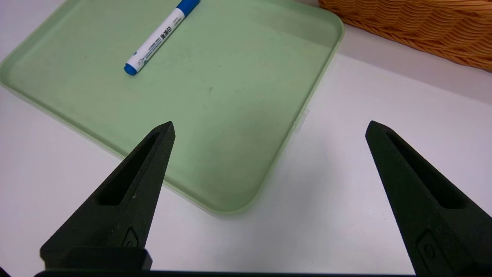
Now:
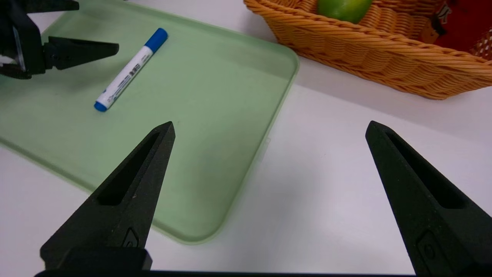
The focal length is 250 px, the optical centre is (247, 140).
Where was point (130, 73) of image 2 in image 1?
[162, 36]
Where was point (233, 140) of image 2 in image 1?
[267, 109]
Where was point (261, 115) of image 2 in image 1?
[298, 85]
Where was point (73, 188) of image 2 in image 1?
[105, 152]
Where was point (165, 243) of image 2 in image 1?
[192, 210]
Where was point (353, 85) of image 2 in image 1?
[403, 56]
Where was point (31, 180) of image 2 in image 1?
[63, 140]
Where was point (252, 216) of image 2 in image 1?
[285, 190]
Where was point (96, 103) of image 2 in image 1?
[126, 65]
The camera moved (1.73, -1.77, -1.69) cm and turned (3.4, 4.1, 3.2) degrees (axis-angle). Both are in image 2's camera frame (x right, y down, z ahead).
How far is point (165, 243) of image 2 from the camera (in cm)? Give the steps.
Same point in image 1: (192, 210)
Lens distortion: small
Corrected for the turn = (192, 210) rotated by (-3.4, -4.1, -3.2) degrees = (176, 231)
Shift in y = 231 - 243 = -12 px
Pixels from centre = 231 - 140 = 91 px
Depth = (focal length * move down - pixels from centre * move ahead) / shift = (250 * (-1.77) - 91 * (-1.69)) / (-12) = (-442.5 - (-153.79)) / (-12) = -288.71 / (-12) = 24.1 cm
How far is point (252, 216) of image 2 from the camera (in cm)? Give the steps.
Same point in image 1: (285, 190)
Lens distortion: small
Corrected for the turn = (285, 190) rotated by (-3.4, -4.1, -3.2) degrees = (270, 203)
Shift in x = 270 - 252 = 18 px
Pixels from centre = 270 - 247 = 23 px
Depth = (focal length * move right - pixels from centre * move ahead) / shift = (250 * 1.73 - 23 * (-1.69)) / 18 = (432.5 - (-38.87)) / 18 = 471.37 / 18 = 26.2 cm
